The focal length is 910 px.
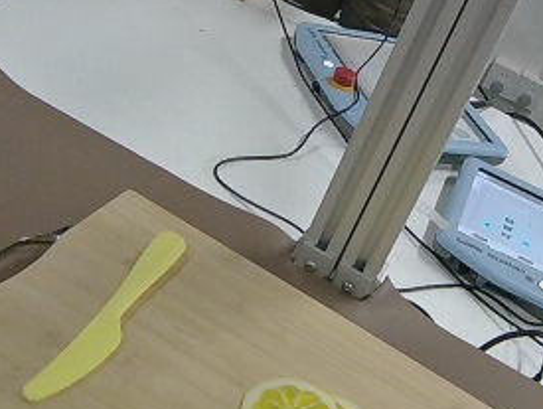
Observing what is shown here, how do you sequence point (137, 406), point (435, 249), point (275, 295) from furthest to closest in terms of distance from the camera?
point (435, 249) → point (275, 295) → point (137, 406)

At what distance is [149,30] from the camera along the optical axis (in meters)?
1.167

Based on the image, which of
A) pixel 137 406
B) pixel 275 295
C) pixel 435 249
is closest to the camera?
pixel 137 406

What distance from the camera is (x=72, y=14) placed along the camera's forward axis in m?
1.133

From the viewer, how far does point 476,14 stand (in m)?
0.568

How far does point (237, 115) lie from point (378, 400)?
53.1 centimetres

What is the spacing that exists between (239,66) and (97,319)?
25.37 inches

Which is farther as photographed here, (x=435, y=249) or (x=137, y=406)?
(x=435, y=249)

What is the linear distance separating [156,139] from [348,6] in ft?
2.580

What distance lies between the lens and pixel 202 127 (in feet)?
3.369

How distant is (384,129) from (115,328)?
0.218m

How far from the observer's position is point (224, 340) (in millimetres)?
603

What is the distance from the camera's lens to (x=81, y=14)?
3.741 ft

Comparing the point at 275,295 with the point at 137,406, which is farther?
the point at 275,295

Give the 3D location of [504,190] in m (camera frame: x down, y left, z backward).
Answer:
(-0.015, -0.279, -1.079)

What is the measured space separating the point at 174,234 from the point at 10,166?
139 millimetres

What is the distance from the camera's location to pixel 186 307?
2.021 feet

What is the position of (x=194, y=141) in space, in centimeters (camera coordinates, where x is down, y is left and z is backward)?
(-6.9, 8.3, -100.1)

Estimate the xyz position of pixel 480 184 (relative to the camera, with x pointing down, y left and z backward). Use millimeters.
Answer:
(-22, -249, -1074)

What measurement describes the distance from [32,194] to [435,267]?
0.443 meters

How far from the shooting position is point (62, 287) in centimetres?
59.4

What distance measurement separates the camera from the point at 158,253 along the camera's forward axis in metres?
0.637
